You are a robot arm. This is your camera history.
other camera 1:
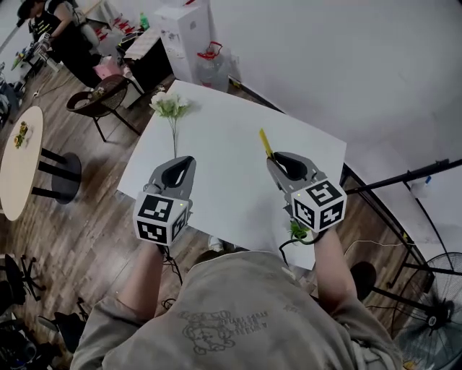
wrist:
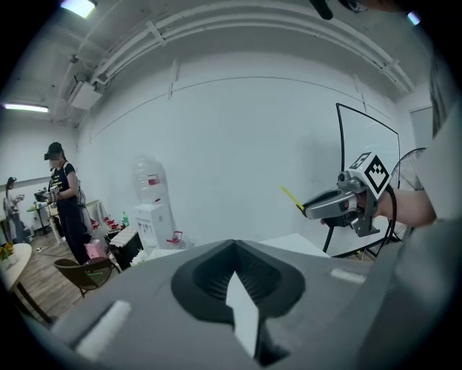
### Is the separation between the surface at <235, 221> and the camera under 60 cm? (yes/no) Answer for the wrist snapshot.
no

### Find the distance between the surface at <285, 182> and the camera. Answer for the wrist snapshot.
About 96.5 cm.

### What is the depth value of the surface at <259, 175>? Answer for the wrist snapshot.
It's 98.4 cm away.

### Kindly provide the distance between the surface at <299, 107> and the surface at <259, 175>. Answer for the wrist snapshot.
That's roughly 80.4 cm.

